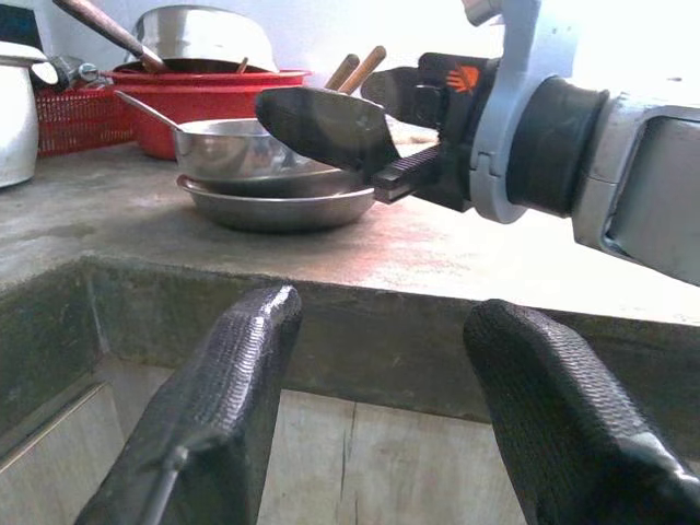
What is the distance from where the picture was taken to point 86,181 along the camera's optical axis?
18.24 inches

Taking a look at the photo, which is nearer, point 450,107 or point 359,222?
point 450,107

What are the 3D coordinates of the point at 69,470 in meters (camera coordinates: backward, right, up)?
(-0.280, -0.182, -0.135)

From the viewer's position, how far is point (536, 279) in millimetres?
246

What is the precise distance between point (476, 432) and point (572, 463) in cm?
23.7

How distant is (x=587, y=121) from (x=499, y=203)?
39 millimetres

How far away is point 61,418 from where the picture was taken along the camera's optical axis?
0.885ft

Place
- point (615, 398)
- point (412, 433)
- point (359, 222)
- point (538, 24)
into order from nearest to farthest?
1. point (615, 398)
2. point (538, 24)
3. point (412, 433)
4. point (359, 222)

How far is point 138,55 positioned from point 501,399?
1.673 ft

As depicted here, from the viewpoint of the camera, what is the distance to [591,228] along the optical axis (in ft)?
0.481

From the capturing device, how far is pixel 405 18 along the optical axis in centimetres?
70.6

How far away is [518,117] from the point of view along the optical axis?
15.0cm

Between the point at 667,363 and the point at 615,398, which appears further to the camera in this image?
the point at 667,363

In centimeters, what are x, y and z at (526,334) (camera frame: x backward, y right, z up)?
(-8.1, 3.2, -1.4)

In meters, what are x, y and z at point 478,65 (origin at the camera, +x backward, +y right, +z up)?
(-0.165, 0.046, 0.073)

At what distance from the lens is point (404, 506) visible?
32.4 cm

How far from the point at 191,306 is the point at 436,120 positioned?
17.7 cm

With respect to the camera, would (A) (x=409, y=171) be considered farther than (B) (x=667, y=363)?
No

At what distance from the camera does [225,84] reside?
0.525m

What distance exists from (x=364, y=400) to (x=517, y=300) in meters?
0.106

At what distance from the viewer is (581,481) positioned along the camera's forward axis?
6.0 centimetres

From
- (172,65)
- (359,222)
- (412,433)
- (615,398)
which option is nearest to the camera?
(615,398)

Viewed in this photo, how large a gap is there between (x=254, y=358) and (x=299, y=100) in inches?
6.28
